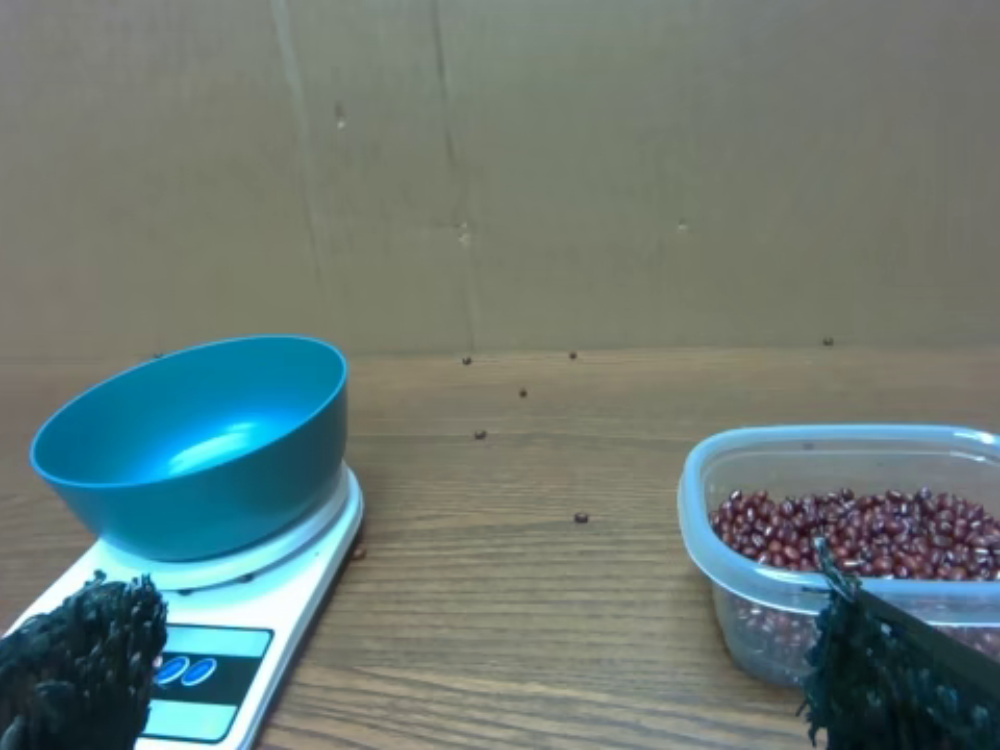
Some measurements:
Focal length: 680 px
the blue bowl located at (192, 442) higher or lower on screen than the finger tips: higher
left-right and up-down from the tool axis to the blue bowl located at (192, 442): left: 0.199 meters; down: 0.153 meters
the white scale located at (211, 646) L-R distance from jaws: left: 0.135 meters
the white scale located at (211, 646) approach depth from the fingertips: 0.162 meters
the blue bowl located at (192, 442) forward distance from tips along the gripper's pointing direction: 0.308 meters
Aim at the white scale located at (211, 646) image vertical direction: down
